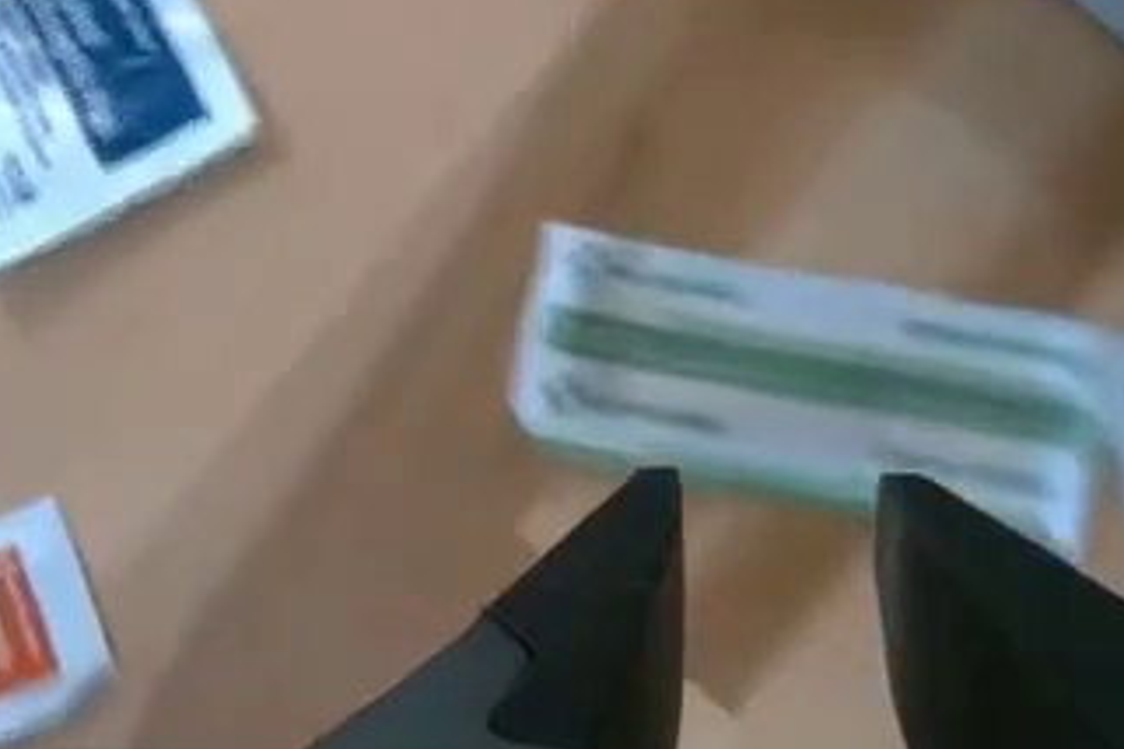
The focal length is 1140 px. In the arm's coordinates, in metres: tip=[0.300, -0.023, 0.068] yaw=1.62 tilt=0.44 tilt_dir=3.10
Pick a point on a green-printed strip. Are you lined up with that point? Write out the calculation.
Green-printed strip: at (803, 369)
Where the gripper would land: (742, 501)
Offset right in the picture ≈ 0.009 m
Offset up in the picture ≈ 0.020 m
Picture right, in the arm's axes = (cos(yaw), sin(yaw)) = (cos(1.62), sin(1.62)) = (-0.049, 0.999)
Picture up, in the arm's axes = (-sin(yaw), cos(yaw)) = (-0.999, -0.049)
Move = offset right * picture right + offset up * picture up = 0.009 * (-0.049, 0.999) + 0.020 * (-0.999, -0.049) = (-0.020, 0.008) m
New position = tip + move = (0.300, -0.023) + (-0.020, 0.008) = (0.280, -0.015) m
Length of the move = sqrt((-0.020)^2 + 0.008^2) = 0.022 m
Lined up (within 0.02 m)? 0.022 >= 0.02, so no
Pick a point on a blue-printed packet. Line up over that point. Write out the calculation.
Blue-printed packet: at (40, 54)
Where the gripper would land: (742, 501)
Offset right in the picture ≈ -0.109 m
Offset up in the picture ≈ 0.069 m
Picture right, in the arm's axes = (cos(yaw), sin(yaw)) = (cos(1.62), sin(1.62)) = (-0.049, 0.999)
Picture up, in the arm's axes = (-sin(yaw), cos(yaw)) = (-0.999, -0.049)
Move = offset right * picture right + offset up * picture up = -0.109 * (-0.049, 0.999) + 0.069 * (-0.999, -0.049) = (-0.064, -0.112) m
New position = tip + move = (0.300, -0.023) + (-0.064, -0.112) = (0.236, -0.135) m
Length of the move = sqrt((-0.064)^2 + (-0.112)^2) = 0.129 m
Lined up before the move (within 0.02 m)? 0.129 >= 0.02, so no
